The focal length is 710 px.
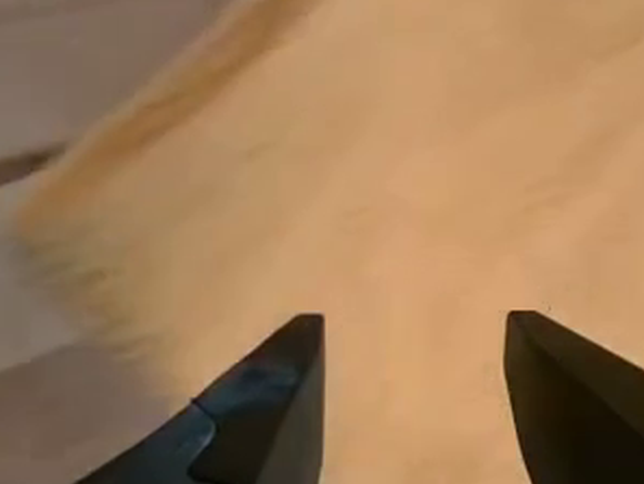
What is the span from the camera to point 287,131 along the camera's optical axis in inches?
6.88

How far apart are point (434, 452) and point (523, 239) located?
74mm

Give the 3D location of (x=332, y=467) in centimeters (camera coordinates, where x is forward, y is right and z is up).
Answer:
(21.4, 0.3, -6.8)

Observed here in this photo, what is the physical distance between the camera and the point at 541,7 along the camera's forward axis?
181mm

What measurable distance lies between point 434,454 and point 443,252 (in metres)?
0.069

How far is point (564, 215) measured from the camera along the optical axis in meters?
0.206

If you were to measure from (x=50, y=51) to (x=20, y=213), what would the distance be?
0.124 ft

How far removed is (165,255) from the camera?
177 millimetres

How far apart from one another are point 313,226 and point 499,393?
8.7 centimetres

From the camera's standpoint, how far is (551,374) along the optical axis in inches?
3.39

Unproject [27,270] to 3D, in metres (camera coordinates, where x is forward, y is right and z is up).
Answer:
(0.169, -0.070, -0.007)

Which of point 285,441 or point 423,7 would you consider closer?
point 285,441

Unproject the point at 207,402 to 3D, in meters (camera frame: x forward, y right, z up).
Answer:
(0.074, -0.012, -0.017)

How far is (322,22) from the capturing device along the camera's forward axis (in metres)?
0.168

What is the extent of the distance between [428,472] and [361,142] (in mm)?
112

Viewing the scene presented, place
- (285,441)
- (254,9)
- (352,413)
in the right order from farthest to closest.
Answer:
(352,413) → (254,9) → (285,441)

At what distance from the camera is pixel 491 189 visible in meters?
0.196

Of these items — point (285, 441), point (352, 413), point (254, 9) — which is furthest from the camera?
point (352, 413)

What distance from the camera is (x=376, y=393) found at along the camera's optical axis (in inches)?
8.25

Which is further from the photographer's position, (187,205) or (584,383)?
(187,205)

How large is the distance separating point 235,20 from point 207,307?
72mm

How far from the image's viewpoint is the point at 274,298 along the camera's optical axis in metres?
0.189
